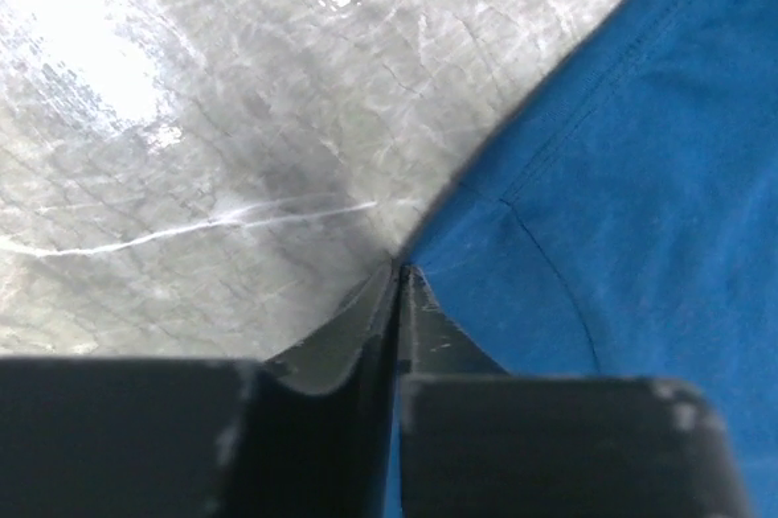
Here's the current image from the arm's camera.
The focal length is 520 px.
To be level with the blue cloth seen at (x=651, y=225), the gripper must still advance 3 centimetres.
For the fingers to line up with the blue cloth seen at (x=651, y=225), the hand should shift 8 centimetres to the right.
